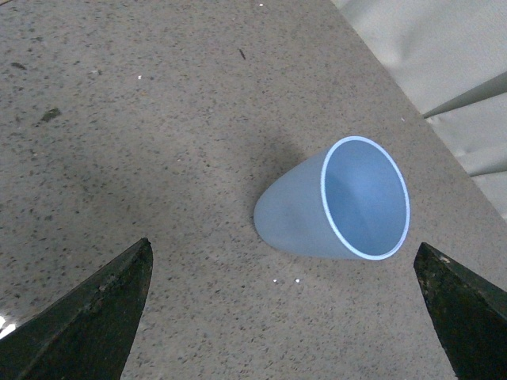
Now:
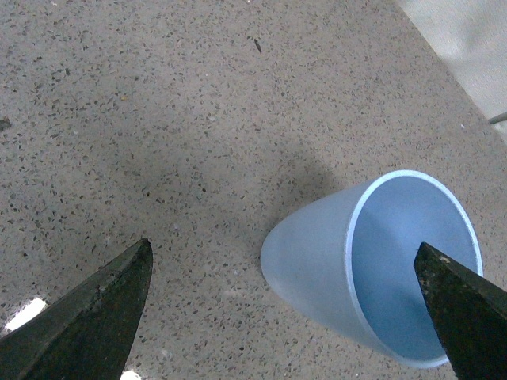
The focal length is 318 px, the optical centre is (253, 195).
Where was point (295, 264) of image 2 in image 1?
[285, 207]
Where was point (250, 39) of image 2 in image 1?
[236, 49]
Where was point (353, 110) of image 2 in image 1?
[318, 105]
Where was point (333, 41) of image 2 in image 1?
[300, 51]
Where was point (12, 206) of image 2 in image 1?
[66, 175]
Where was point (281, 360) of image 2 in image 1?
[273, 296]
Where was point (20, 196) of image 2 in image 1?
[71, 168]
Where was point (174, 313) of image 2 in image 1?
[192, 258]
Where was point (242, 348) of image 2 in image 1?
[243, 286]
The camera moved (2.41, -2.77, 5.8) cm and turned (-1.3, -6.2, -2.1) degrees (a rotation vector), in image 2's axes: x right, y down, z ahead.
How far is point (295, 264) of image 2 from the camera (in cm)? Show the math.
In image 1: (285, 207)
Lens distortion: small
Without the rotation = (285, 207) rotated by (1.3, 6.2, 2.1) degrees = (320, 202)
Disparity in y = 202 - 264 = -62 px
Pixels from centre = 202 - 195 = 7 px
Depth = (focal length * move down - pixels from centre * move ahead) / disparity = (318 * (-2.77) - 7 * 5.8) / (-62) = (-880.86 - 40.6) / (-62) = -921.46 / (-62) = 14.9 cm
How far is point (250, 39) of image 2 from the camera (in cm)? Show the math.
In image 1: (236, 49)
Lens distortion: small
Without the rotation = (236, 49) rotated by (1.3, 6.2, 2.1) degrees = (276, 40)
Disparity in x = 276 - 250 = 26 px
Pixels from centre = 276 - 253 = 23 px
Depth = (focal length * move right - pixels from centre * move ahead) / disparity = (318 * 2.41 - 23 * 5.8) / 26 = (766.38 - 133.4) / 26 = 632.98 / 26 = 24.3 cm
